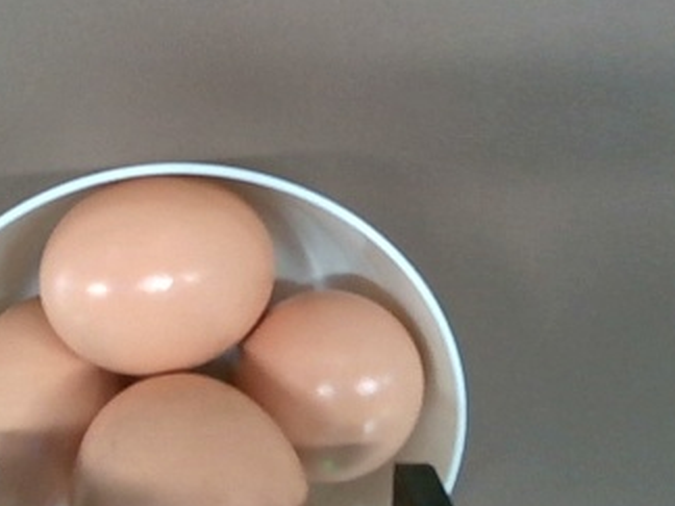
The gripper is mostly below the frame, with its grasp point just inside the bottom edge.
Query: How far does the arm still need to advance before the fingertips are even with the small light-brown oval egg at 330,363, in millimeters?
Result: 10 millimeters
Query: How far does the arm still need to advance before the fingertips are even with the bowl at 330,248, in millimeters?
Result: 32 millimeters
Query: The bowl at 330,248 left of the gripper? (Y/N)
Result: N
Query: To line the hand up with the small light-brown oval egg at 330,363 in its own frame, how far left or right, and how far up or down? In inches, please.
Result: Right: 1.1 inches / up: 0.9 inches
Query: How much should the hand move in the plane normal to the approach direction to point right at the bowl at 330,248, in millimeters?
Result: Right: 31 millimeters / up: 44 millimeters
